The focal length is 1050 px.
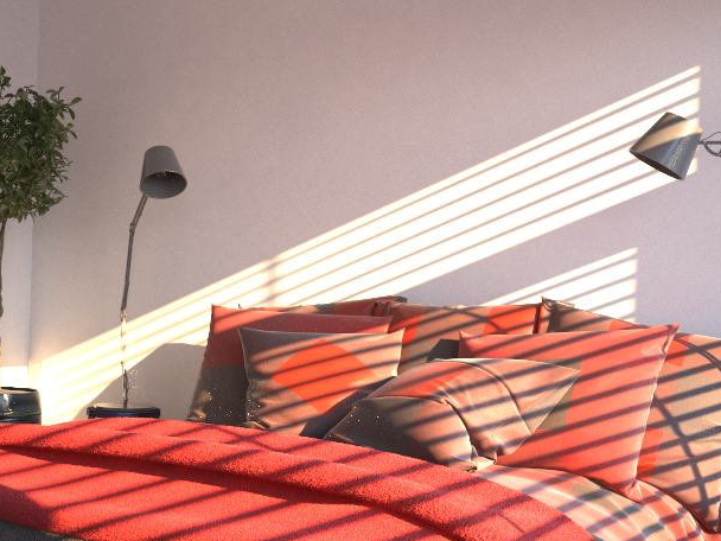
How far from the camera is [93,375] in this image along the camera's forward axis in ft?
16.9

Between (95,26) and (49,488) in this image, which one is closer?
(49,488)

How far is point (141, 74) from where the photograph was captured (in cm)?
508

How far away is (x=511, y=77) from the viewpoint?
4.19 metres

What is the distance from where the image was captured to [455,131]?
4.29 metres

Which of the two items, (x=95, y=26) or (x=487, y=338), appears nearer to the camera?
(x=487, y=338)

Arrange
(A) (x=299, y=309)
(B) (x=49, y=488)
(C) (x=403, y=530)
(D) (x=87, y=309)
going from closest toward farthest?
(C) (x=403, y=530) < (B) (x=49, y=488) < (A) (x=299, y=309) < (D) (x=87, y=309)

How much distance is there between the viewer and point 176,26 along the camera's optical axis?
16.4ft

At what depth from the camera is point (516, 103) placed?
417cm

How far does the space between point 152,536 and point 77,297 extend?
3.27m

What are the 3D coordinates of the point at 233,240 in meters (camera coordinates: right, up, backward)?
(-0.58, 0.14, -4.78)

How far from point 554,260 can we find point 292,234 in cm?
118

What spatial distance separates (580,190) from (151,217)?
207 centimetres

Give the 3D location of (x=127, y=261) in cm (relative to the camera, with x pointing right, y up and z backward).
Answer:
(-107, 4, -474)

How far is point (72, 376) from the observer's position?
5.21 meters

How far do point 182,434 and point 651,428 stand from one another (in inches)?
59.0

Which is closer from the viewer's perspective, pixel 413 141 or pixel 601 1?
pixel 601 1

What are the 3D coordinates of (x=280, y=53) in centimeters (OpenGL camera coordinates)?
(-36, 96, -471)

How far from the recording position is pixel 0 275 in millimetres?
4703

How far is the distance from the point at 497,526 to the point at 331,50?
9.59ft

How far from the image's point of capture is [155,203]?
5.01 metres

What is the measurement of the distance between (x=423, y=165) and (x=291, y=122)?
0.69 meters

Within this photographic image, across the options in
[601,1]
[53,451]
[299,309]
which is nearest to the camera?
[53,451]
